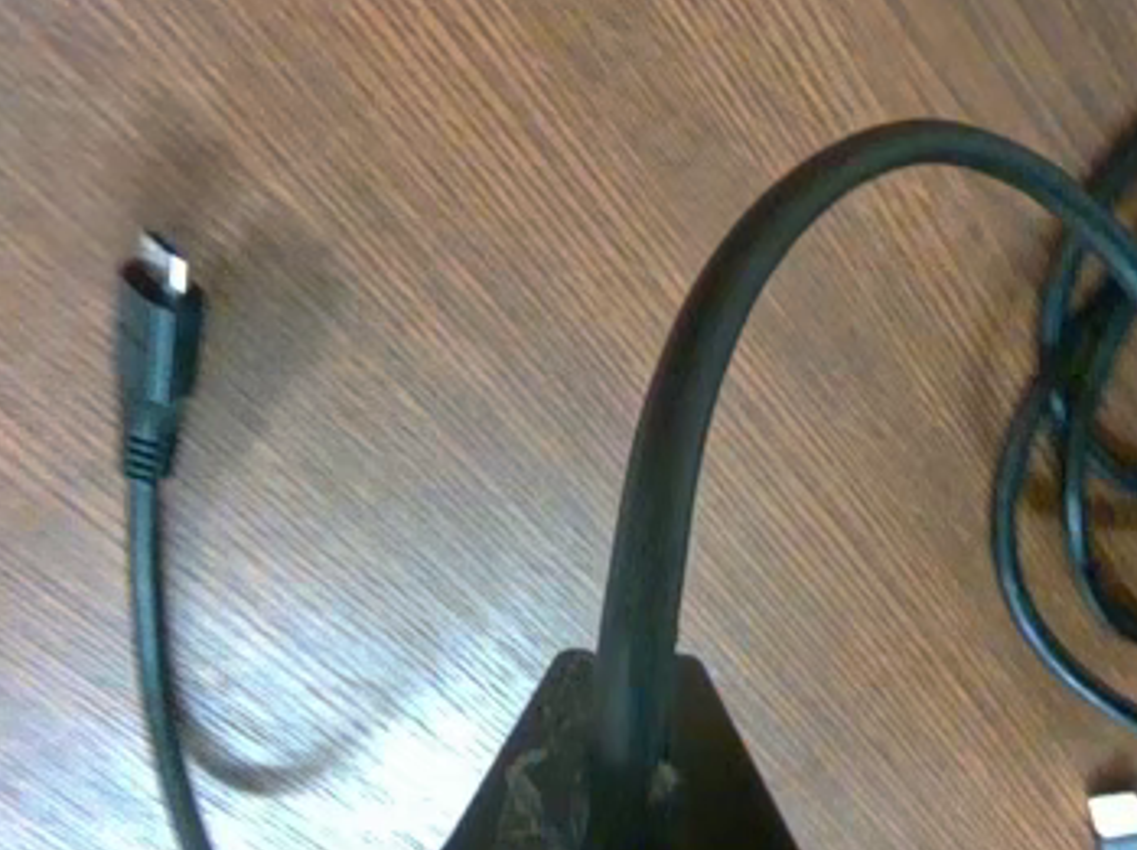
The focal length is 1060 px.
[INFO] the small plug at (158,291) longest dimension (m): 0.043
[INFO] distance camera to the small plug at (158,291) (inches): 7.1
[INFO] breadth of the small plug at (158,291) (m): 0.014
